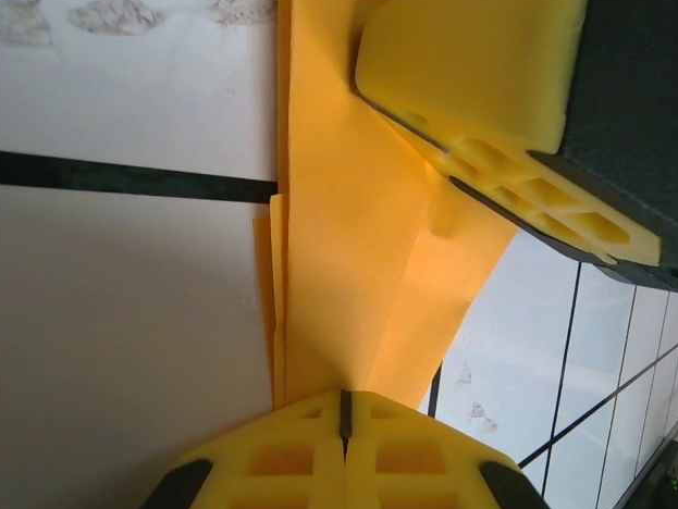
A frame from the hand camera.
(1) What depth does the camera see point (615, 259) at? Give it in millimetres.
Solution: 86 mm.
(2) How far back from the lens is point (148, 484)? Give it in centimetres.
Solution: 6.9 cm.
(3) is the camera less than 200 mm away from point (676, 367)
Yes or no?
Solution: No.
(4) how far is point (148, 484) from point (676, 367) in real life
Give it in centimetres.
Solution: 47.9 cm.
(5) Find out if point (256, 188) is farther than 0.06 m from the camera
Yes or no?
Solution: Yes.
